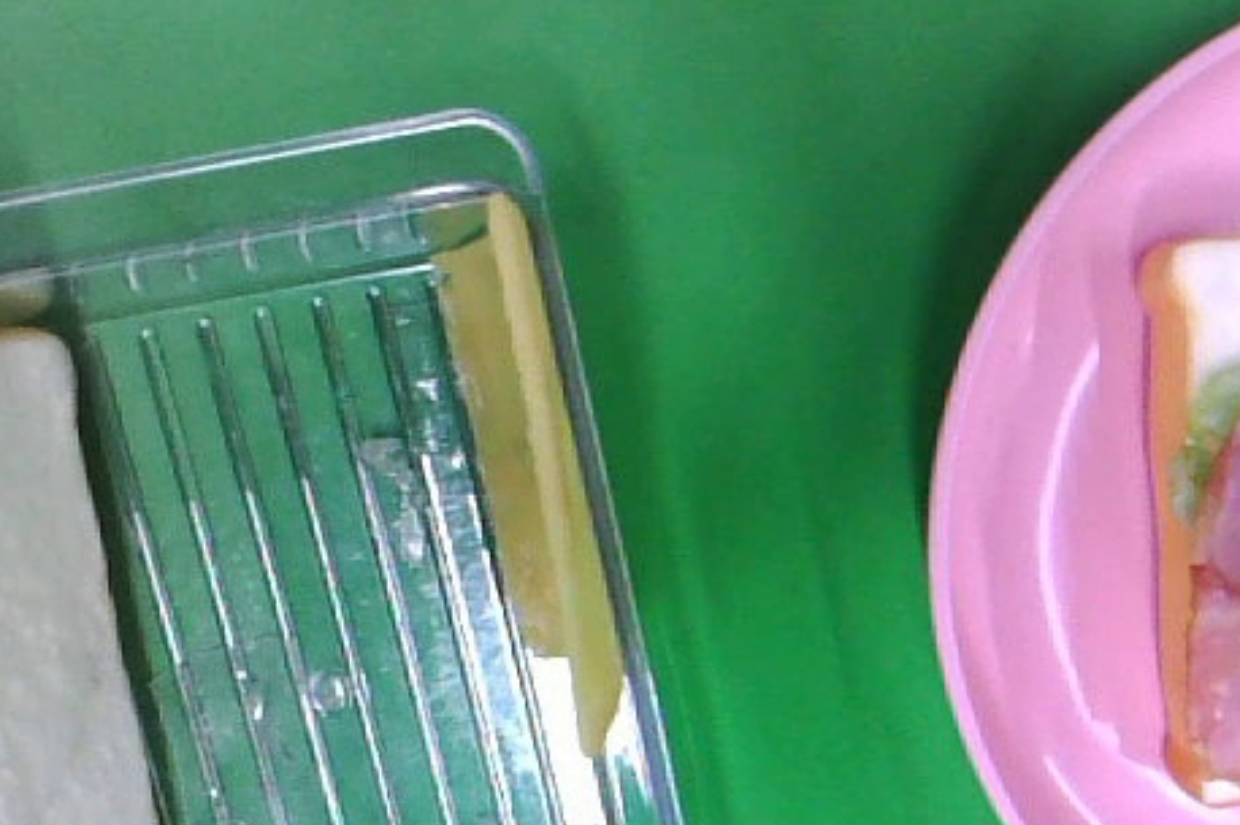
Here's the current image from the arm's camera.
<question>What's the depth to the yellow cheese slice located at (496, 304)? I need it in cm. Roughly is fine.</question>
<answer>25 cm</answer>
